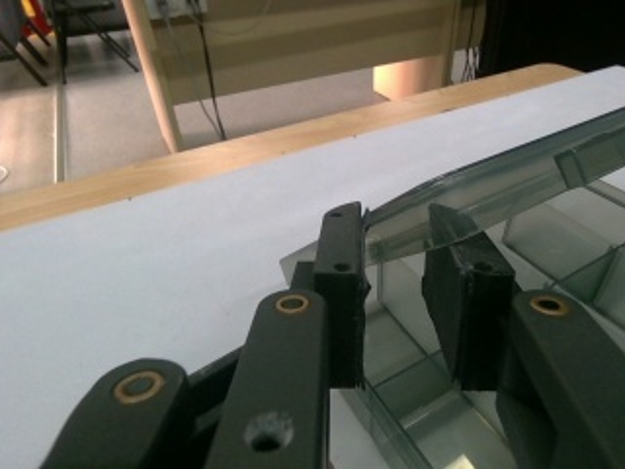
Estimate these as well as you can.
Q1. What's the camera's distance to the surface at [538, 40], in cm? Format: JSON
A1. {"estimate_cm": 121.3}

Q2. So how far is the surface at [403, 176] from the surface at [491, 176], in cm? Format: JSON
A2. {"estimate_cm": 25.2}

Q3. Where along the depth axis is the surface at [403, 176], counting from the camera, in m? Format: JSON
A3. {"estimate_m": 0.343}

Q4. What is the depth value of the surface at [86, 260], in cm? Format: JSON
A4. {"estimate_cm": 28.7}

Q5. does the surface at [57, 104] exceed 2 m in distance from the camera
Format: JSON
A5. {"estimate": true}

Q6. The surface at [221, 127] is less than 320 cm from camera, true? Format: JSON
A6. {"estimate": true}

